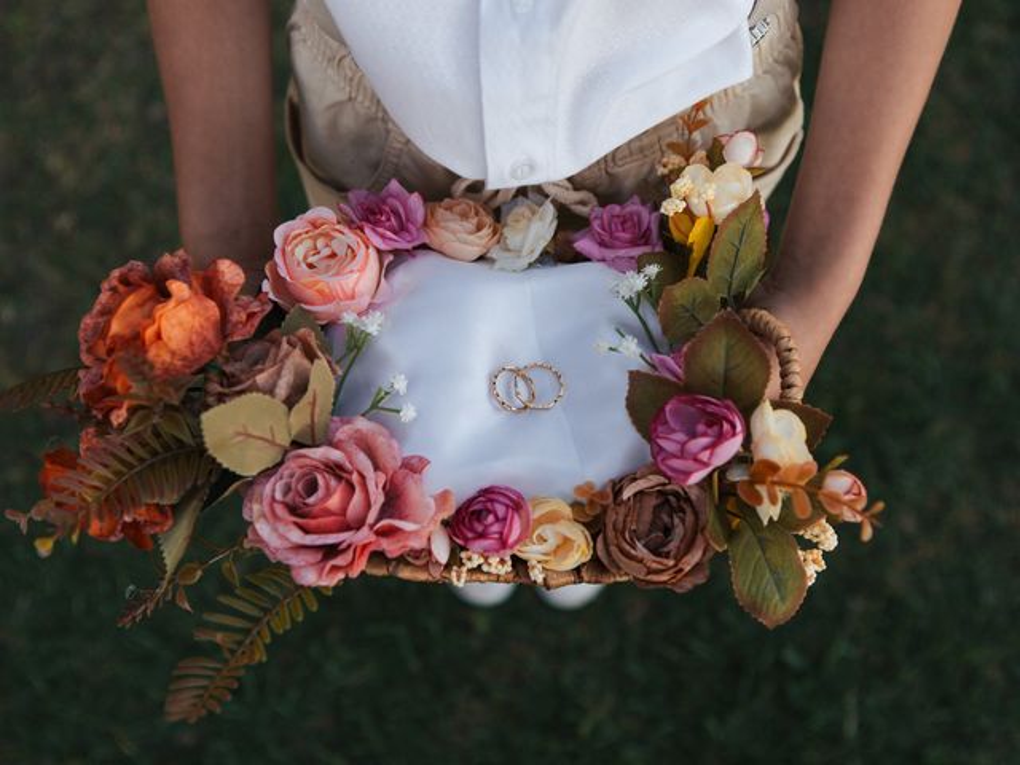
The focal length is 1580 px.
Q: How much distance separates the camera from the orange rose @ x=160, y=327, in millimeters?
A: I'd estimate 636 mm.
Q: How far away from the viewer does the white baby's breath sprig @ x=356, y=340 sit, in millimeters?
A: 691 mm from the camera.
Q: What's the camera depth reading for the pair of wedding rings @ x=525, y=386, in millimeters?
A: Around 702 mm.
